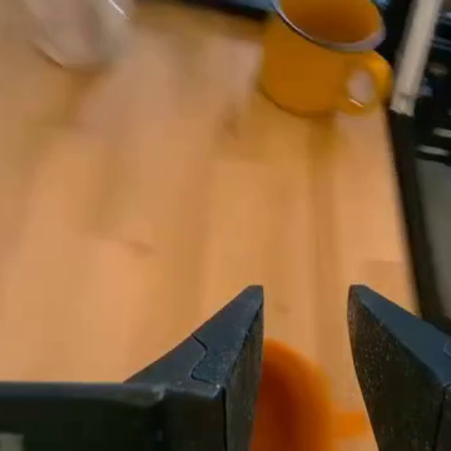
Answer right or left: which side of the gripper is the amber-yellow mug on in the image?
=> right
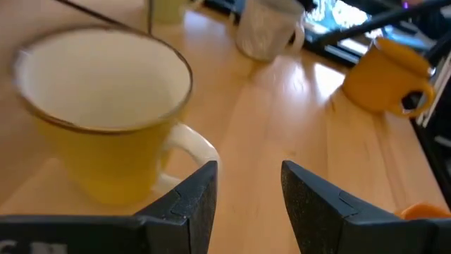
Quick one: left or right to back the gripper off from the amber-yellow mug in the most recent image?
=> left
